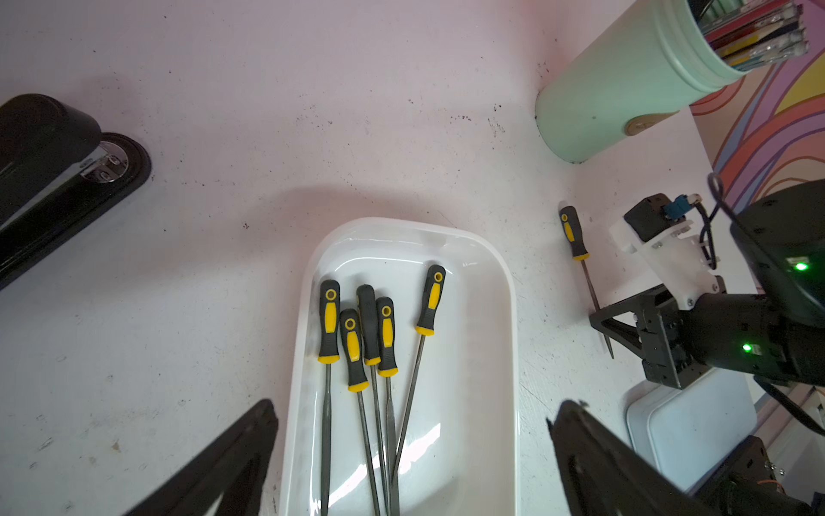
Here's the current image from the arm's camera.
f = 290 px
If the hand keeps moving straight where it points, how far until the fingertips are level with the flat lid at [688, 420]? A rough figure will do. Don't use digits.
six inches
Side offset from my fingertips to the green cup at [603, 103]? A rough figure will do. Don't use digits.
eight inches to the right
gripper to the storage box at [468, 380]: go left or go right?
right
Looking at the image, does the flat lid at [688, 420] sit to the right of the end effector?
yep
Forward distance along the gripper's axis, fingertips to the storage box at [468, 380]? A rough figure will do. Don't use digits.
five inches
